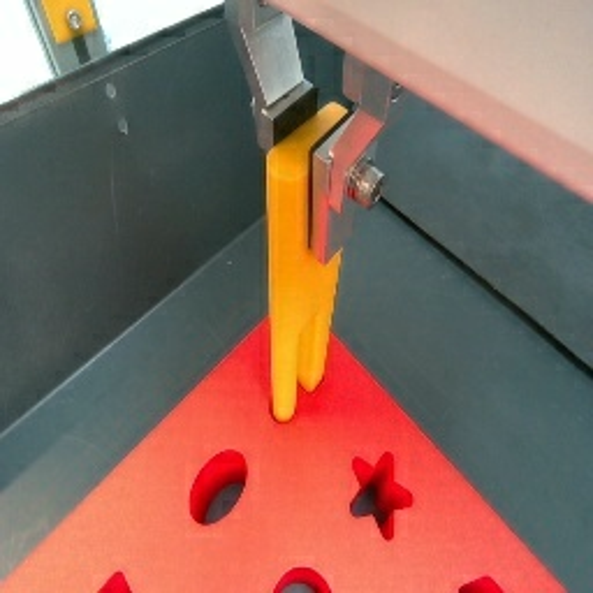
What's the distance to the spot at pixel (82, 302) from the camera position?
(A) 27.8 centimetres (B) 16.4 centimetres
A

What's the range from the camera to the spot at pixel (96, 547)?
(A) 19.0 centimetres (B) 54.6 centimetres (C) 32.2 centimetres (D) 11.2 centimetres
A

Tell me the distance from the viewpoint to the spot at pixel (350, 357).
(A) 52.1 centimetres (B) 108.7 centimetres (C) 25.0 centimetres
C

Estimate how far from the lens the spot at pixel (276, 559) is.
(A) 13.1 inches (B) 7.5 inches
B

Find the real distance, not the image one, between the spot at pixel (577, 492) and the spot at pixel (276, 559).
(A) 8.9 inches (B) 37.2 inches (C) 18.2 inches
A

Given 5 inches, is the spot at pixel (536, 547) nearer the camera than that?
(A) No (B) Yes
A

